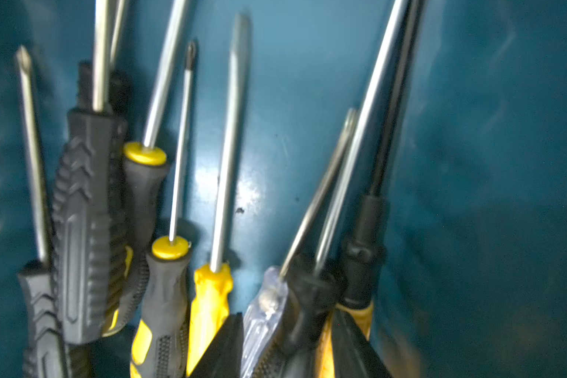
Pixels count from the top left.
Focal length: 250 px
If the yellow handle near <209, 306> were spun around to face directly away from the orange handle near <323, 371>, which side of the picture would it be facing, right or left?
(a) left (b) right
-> a
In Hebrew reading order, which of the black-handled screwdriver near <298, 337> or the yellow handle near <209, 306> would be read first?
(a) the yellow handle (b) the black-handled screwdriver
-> b
